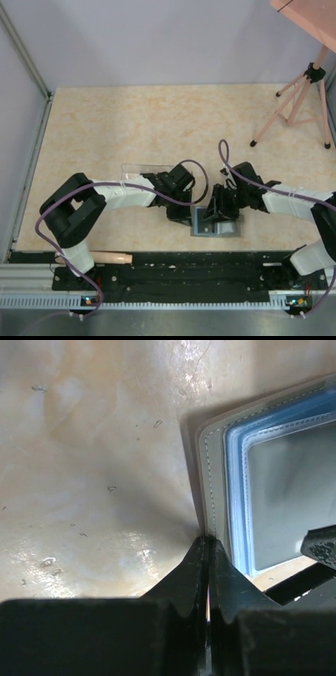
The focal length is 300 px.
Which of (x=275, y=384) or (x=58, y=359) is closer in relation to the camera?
(x=58, y=359)

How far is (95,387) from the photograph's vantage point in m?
0.090

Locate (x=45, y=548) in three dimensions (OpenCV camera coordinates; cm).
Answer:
(-4.5, 1.5, 12.0)

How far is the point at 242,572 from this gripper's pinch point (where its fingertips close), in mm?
30

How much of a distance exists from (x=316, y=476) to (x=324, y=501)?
0.019m

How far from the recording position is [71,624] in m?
0.033

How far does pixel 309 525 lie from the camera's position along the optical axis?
0.511 feet

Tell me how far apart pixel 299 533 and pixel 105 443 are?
11.4 centimetres

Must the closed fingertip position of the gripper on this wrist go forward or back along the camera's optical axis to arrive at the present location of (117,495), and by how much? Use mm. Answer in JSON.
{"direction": "back", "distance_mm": 32}

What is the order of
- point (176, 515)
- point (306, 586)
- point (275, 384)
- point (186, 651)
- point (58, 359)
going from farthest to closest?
point (306, 586) → point (176, 515) → point (275, 384) → point (58, 359) → point (186, 651)

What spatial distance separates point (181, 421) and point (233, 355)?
0.027 meters

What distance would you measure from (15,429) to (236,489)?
82 mm

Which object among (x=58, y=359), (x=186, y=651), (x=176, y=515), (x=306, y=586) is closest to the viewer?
(x=186, y=651)

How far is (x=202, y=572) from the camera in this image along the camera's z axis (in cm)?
9.8

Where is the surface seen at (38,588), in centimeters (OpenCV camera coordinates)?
(-5.3, 3.3, 13.1)

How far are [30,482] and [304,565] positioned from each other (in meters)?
0.187

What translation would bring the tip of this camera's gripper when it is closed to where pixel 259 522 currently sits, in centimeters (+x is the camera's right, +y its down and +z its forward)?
(2.5, -1.2, -0.4)

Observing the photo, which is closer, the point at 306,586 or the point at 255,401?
the point at 255,401

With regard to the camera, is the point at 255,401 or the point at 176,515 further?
the point at 176,515

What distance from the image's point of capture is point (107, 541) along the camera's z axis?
0.128 m

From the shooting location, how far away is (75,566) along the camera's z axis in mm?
131

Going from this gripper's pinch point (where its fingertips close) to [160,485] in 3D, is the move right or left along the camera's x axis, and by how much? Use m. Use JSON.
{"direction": "left", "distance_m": 0.022}

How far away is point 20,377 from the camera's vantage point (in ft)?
0.271

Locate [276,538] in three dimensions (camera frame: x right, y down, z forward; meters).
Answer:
(0.057, 0.016, 0.155)

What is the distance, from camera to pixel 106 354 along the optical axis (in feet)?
0.279

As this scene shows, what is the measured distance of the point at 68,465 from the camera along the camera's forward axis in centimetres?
10.2
